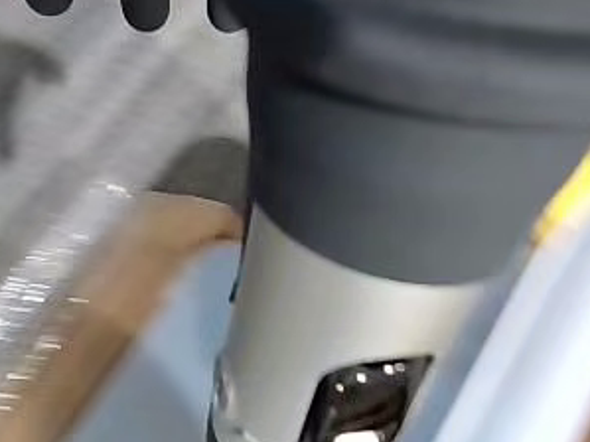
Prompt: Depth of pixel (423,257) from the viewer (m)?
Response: Its depth is about 0.076 m.

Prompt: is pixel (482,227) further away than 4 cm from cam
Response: Yep.

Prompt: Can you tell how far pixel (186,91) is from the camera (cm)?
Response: 60.3 cm, roughly.

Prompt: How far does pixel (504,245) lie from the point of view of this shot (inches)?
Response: About 3.1 in.

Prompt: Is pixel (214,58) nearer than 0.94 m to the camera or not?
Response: Yep.

